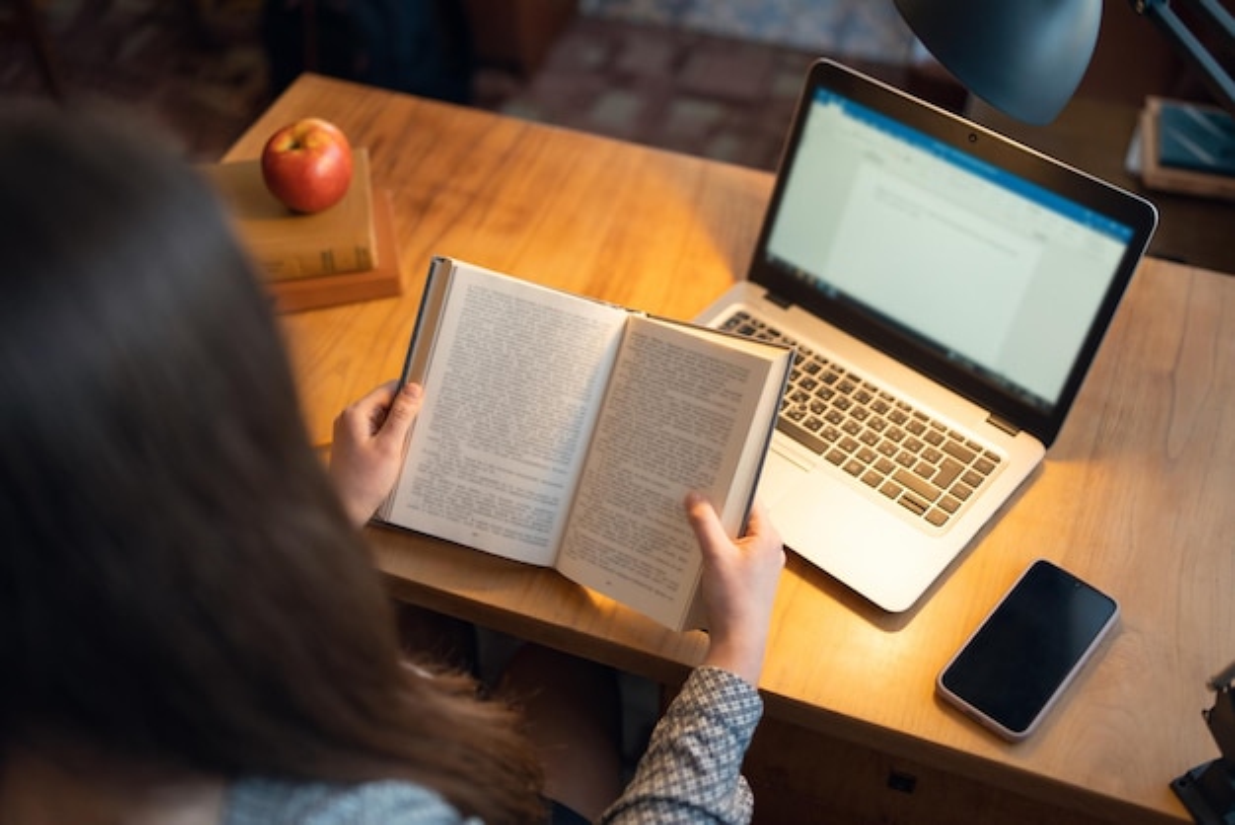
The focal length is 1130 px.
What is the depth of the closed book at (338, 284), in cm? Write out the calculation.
Opposite edges: (271, 285), (399, 264)
Actual span across the line of sight ≈ 12.8 cm
Apparent span = √((399 - 271)² + (285 - 264)²) = 130 px
Distance from the camera = focal length · actual span / apparent span = 1130 · 12.8 / 130 = 111.3 cm
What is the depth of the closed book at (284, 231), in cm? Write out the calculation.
Opposite edges: (203, 170), (368, 152)
Actual span across the line of sight ≈ 16.5 cm
Apparent span = √((368 - 203)² + (170 - 152)²) = 166 px
Distance from the camera = focal length · actual span / apparent span = 1130 · 16.5 / 166 = 112.3 cm
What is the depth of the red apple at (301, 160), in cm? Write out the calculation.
Opposite edges: (306, 117), (306, 214)
Actual span across the line of sight ≈ 9.6 cm
Apparent span = 214 - 117 = 97 px
Distance from the camera = focal length · actual span / apparent span = 1130 · 9.6 / 97 = 111.8 cm
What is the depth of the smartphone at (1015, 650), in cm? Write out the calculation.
Opposite edges: (1082, 580), (975, 720)
Actual span across the line of sight ≈ 13.2 cm
Apparent span = √((1082 - 975)² + (720 - 580)²) = 176 px
Distance from the camera = focal length · actual span / apparent span = 1130 · 13.2 / 176 = 84.8 cm
